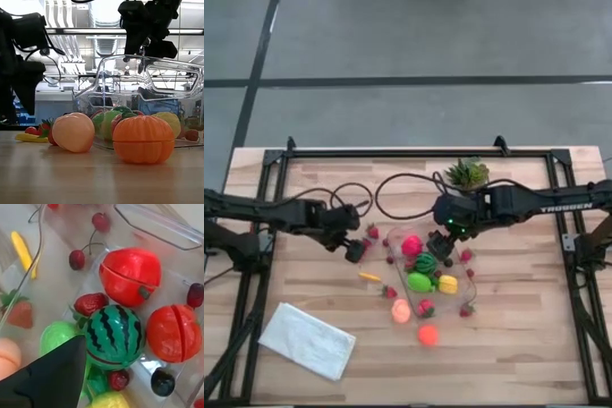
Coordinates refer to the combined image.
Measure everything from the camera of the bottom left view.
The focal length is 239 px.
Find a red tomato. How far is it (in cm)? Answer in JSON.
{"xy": [175, 333], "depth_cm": 20.4}
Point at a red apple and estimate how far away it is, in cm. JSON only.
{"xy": [129, 276], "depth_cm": 21.8}
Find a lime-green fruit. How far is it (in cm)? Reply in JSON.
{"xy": [58, 338], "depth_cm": 23.2}
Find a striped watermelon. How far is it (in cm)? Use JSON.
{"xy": [113, 336], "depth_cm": 20.7}
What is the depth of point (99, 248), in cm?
28.5
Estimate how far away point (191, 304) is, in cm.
24.1
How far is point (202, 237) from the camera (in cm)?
26.2
